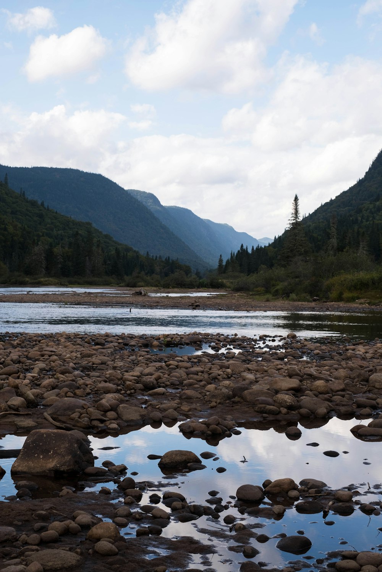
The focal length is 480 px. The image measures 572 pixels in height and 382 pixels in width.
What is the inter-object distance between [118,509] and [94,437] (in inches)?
113

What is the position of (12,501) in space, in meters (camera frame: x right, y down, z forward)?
(-1.97, 2.38, 5.29)

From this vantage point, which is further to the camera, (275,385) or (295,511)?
(275,385)

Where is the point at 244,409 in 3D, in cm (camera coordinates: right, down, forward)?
(106, 244, 948)

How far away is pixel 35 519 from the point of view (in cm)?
478

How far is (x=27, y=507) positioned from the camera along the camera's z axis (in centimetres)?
507

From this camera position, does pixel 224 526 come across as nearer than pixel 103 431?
Yes

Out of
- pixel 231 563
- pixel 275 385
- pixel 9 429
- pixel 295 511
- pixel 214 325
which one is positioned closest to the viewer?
pixel 231 563

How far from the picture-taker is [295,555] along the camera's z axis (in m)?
4.34

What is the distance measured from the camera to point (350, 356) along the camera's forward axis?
15.3 metres

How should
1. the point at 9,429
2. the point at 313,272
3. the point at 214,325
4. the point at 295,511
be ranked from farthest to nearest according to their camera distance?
the point at 313,272, the point at 214,325, the point at 9,429, the point at 295,511

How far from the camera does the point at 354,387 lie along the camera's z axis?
36.6 feet

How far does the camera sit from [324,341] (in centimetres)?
1975

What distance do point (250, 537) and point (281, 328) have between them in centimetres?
2134

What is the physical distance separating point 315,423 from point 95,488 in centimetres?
465

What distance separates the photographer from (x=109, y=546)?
4230 mm

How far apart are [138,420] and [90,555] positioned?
14.4ft

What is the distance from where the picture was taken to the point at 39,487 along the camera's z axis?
5730 millimetres

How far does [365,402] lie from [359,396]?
30.2 inches

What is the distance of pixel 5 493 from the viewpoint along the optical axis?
5508mm

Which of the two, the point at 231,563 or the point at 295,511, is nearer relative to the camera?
the point at 231,563

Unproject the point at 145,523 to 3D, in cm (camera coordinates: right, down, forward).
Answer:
(-46, 240, 484)

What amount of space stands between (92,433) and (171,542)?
3.72 m
